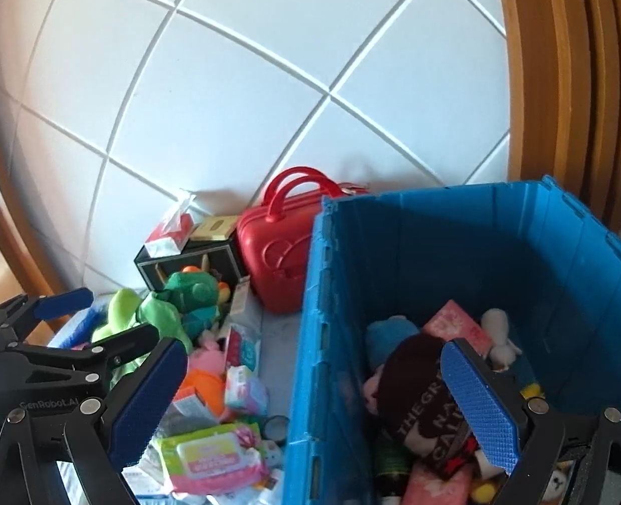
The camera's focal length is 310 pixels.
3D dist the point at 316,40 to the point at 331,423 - 0.678 meters
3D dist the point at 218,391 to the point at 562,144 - 0.922 meters
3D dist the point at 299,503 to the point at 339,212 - 0.404 meters
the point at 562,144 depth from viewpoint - 0.528 meters
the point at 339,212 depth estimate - 0.480 meters
